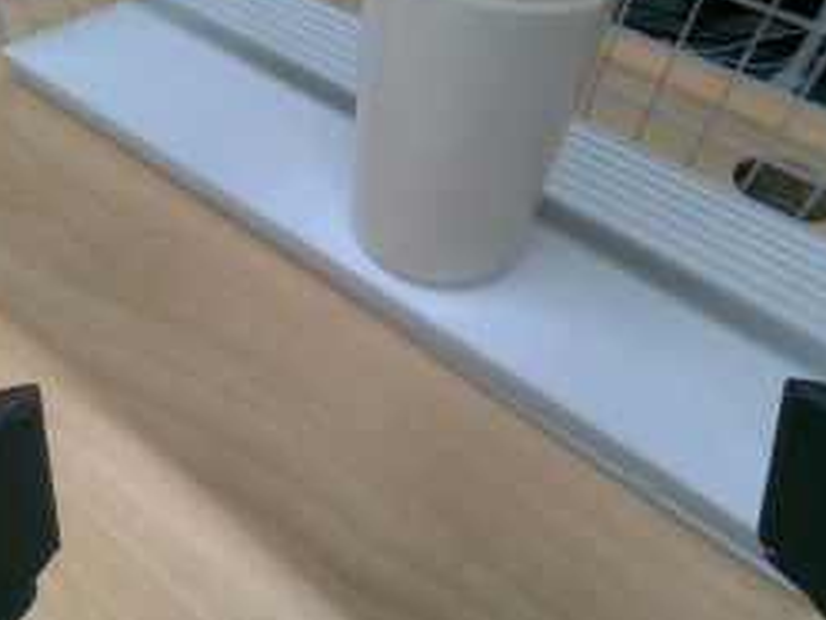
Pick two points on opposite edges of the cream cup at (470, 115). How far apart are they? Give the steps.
Physical span ≈ 6.2 cm
Edge pixels: (357, 111), (567, 120)
Span in pixels = √((567 − 357)² + (120 − 111)²) = 210 px
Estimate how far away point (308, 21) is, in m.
0.373
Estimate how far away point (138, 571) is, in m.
0.203
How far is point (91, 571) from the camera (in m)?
0.201
